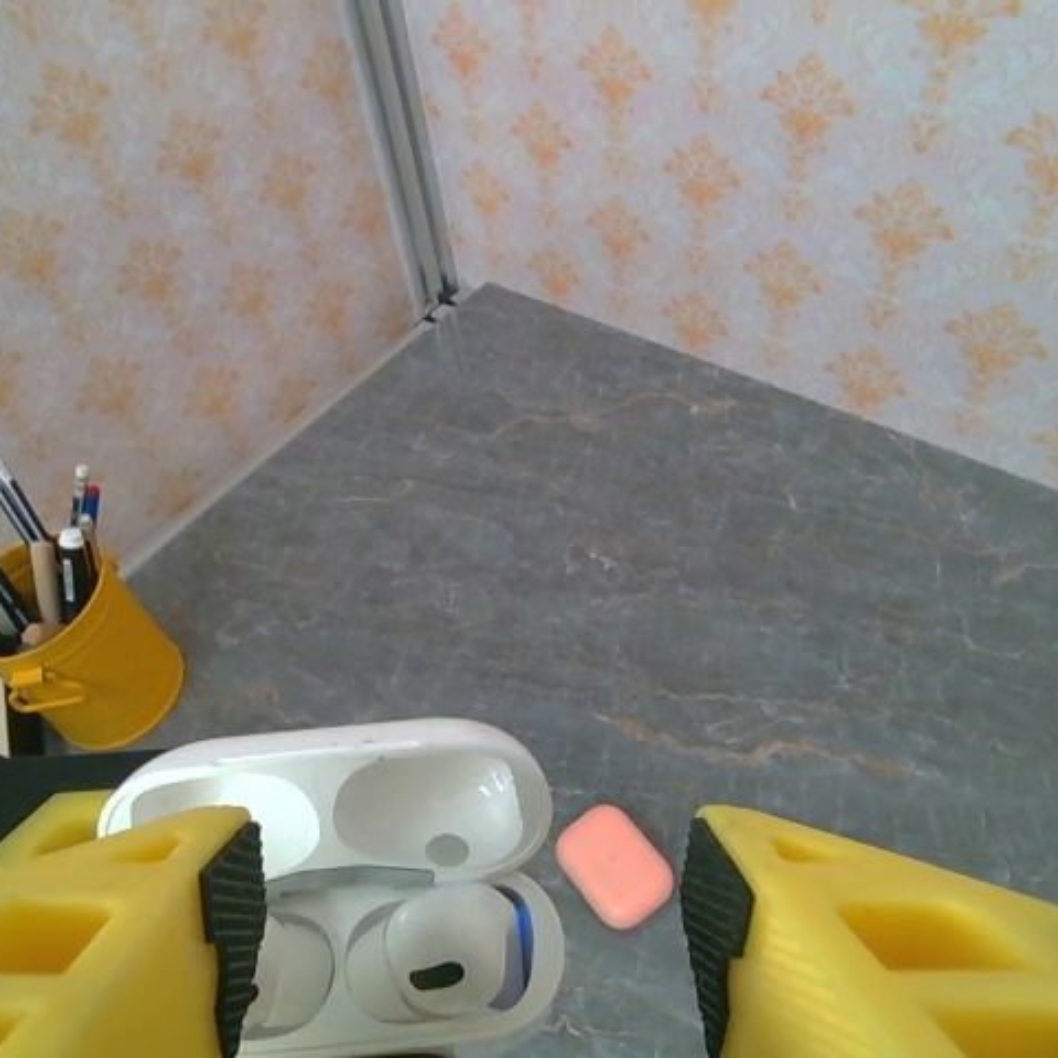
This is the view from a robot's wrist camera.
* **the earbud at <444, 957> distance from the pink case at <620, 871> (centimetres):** 36
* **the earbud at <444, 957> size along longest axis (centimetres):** 2
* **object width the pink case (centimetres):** 6
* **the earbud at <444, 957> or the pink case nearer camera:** earbud
